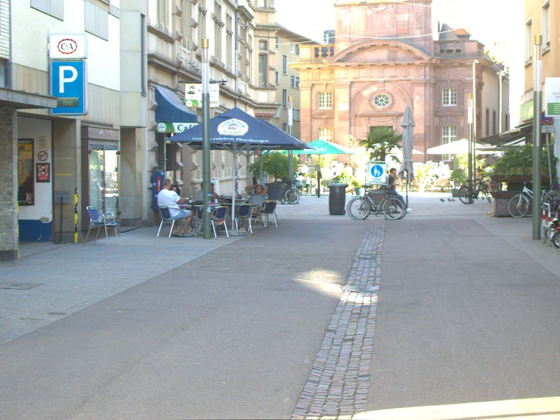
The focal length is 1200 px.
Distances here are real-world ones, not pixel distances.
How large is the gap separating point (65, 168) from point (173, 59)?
882 centimetres

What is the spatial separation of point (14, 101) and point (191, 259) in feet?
16.2

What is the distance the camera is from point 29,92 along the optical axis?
68.5 feet

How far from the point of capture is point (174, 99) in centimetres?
3273

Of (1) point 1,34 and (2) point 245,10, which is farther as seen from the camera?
(2) point 245,10

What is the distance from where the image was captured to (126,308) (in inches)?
535

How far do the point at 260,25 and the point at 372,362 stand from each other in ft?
147

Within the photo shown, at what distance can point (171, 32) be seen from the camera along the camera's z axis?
109 ft

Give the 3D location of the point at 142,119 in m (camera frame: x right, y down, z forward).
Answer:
(-3.32, -2.18, 28.97)

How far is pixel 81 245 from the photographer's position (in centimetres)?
2405

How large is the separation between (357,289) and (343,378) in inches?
302

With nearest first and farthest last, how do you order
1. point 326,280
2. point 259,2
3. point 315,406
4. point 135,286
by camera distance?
point 315,406
point 135,286
point 326,280
point 259,2

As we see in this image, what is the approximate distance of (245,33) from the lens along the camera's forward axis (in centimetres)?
5031

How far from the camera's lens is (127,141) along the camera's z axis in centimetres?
2771

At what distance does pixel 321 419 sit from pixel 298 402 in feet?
1.50

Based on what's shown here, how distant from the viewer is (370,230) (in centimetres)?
3184

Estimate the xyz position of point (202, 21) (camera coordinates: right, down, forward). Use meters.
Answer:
(-2.49, -6.04, 38.69)

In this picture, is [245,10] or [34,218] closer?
[34,218]

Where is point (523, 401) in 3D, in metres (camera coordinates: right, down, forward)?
(1.68, 1.31, 8.33)

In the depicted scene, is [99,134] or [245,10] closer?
[99,134]

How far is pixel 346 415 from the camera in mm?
7940

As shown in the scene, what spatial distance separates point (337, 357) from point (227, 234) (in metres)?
18.1

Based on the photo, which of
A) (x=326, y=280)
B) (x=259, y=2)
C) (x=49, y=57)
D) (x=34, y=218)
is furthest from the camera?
(x=259, y=2)
